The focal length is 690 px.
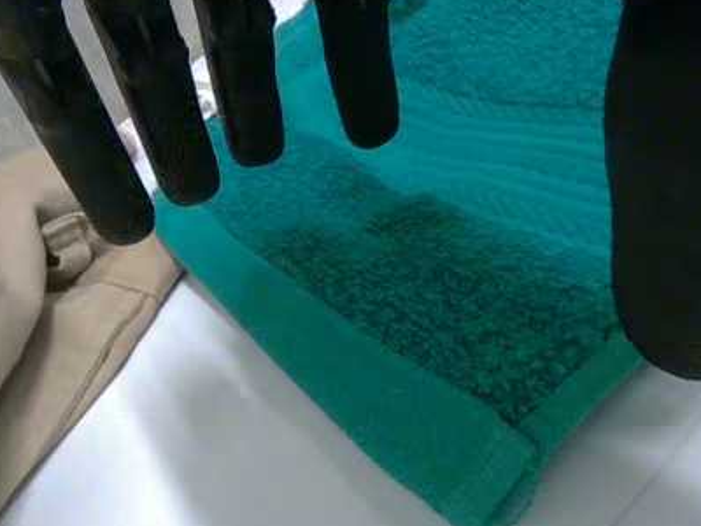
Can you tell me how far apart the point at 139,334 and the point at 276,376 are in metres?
0.064

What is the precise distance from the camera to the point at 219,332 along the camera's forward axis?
208 mm

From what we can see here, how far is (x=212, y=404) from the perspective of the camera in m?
0.186

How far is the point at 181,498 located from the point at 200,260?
0.078 meters

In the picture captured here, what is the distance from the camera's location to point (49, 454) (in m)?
0.200

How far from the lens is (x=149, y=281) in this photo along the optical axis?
0.237 m

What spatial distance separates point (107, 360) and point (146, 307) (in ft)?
0.074

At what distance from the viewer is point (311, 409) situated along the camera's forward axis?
6.69 inches

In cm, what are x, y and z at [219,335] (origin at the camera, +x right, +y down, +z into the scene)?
(-3.9, 2.2, 20.7)

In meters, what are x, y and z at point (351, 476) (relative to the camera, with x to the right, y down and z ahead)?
(0.000, 0.048, 0.151)

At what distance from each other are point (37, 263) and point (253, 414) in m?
0.106

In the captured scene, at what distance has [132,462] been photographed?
18.4 centimetres

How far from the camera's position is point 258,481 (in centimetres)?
16.0

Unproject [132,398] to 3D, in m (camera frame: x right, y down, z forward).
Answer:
(-0.065, 0.041, 0.203)

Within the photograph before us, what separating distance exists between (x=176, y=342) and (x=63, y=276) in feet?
0.228

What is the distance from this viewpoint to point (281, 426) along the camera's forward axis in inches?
6.67

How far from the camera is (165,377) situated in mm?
203
